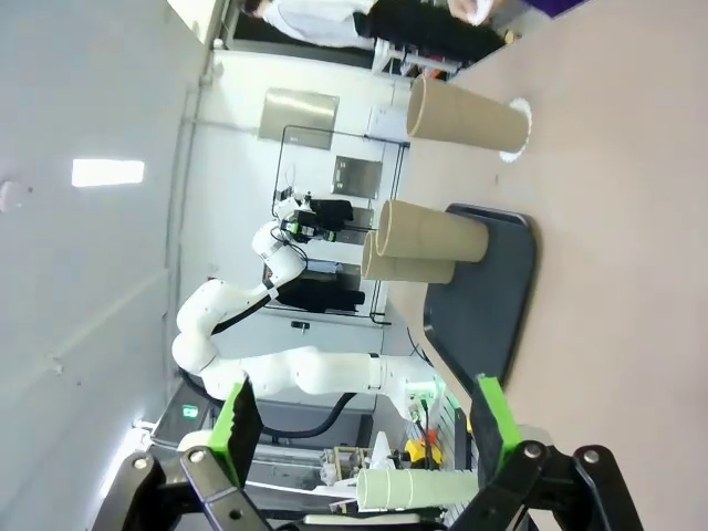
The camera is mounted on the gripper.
**what is distance of the point at [590, 252] to the camera**
about 0.35 m

**How much greater is the camera distance to the point at [310, 58] than to the cups near [465, 116]?**
about 3.52 m

**What is the true 3D distance from the cups near [465, 116] to the point at [625, 379]?**
about 0.36 m

**I need the depth offset of the point at [122, 62] relative to the point at [625, 379], please.**
about 1.97 m

**Guess how far the point at [385, 312] is from the lens.**
about 4.54 m

**which one closer to camera, the point at [148, 316] or the point at [44, 247]?**
the point at [44, 247]

**Find the distance between the point at [44, 247] and the point at [590, 252].**
about 2.56 m

